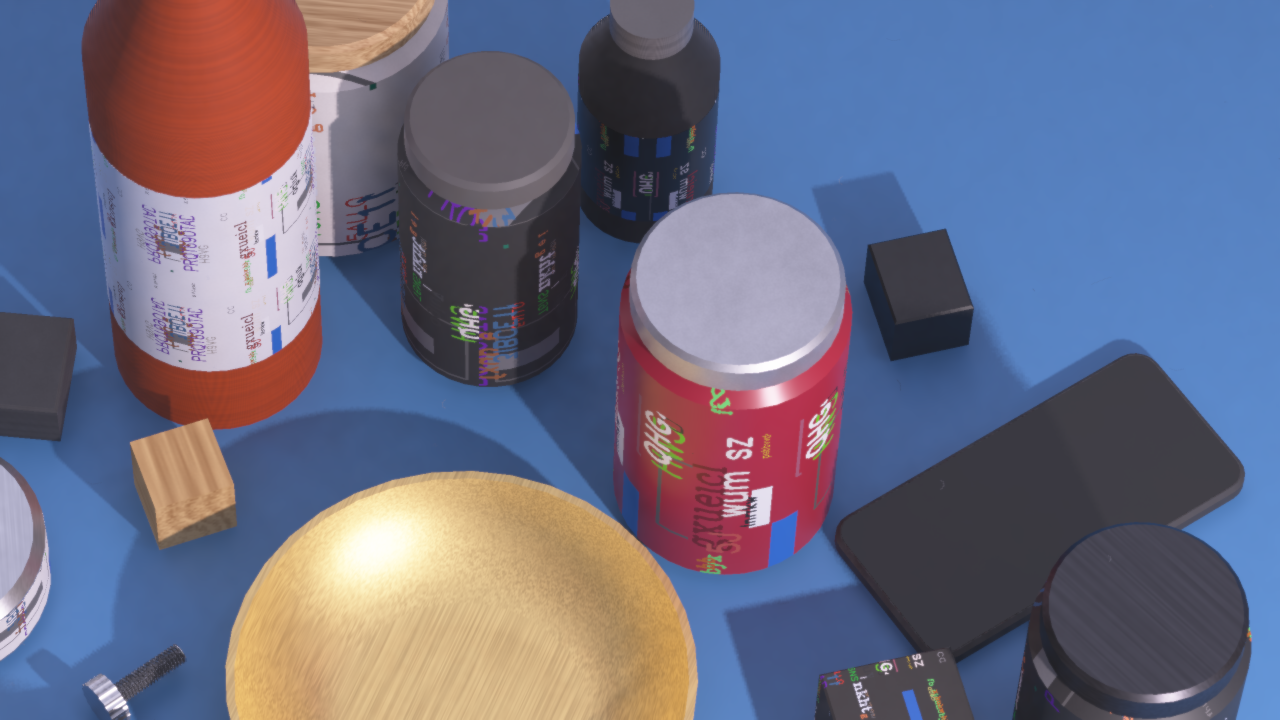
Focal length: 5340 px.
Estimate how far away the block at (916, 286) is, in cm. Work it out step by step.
True span ≈ 4.3 cm
Opposite edges: (906, 237), (931, 352)
Span in pixels = √((931 - 906)² + (352 - 237)²) = 118 px
Depth = focal length × true span / span in pixels = 5340 × 4.3 / 118 = 194.6 cm
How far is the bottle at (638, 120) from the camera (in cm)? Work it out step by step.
True span ≈ 5.0 cm
Opposite edges: (577, 118), (716, 123)
Span in pixels = √((716 - 577)² + (123 - 118)²) = 139 px
Depth = focal length × true span / span in pixels = 5340 × 5.0 / 139 = 192.1 cm
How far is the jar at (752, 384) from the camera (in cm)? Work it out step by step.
True span ≈ 7.8 cm
Opposite edges: (617, 373), (843, 393)
Span in pixels = √((843 - 617)² + (393 - 373)²) = 227 px
Depth = focal length × true span / span in pixels = 5340 × 7.8 / 227 = 183.5 cm
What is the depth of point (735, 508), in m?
1.856
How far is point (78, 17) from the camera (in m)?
2.024
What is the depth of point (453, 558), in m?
1.889
